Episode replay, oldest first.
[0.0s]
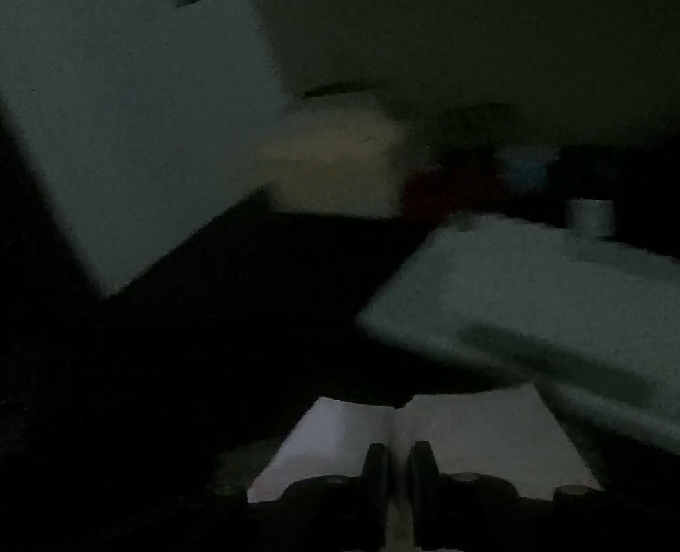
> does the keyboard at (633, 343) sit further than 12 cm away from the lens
yes
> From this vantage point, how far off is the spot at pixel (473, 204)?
42.6 cm
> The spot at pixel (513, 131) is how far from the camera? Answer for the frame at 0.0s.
51.0 cm
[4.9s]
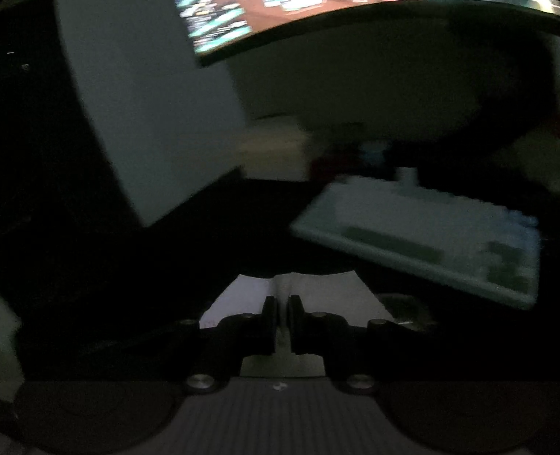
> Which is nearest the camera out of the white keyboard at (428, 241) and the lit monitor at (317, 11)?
the lit monitor
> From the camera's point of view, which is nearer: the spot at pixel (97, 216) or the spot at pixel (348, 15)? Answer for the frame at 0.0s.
the spot at pixel (348, 15)
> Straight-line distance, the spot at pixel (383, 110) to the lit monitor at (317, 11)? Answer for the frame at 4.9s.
32.2 cm
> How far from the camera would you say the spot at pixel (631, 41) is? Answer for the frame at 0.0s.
36.9 cm
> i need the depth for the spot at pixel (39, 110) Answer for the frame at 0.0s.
94.0 cm
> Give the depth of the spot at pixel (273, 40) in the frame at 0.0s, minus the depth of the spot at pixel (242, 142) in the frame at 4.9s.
12.3 cm
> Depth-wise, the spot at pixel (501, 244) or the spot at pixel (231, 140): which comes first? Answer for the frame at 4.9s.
the spot at pixel (501, 244)
